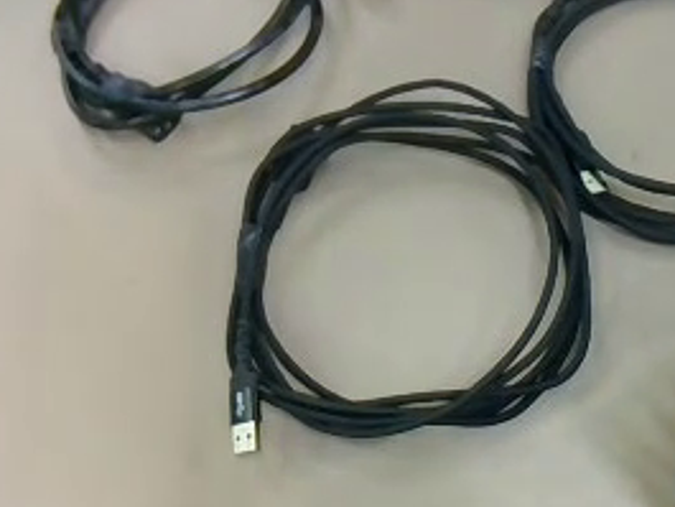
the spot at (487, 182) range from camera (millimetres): 438
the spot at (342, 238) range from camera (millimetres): 437
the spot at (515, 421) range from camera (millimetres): 389
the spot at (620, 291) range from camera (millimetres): 406
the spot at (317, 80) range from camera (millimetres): 476
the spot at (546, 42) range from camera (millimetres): 452
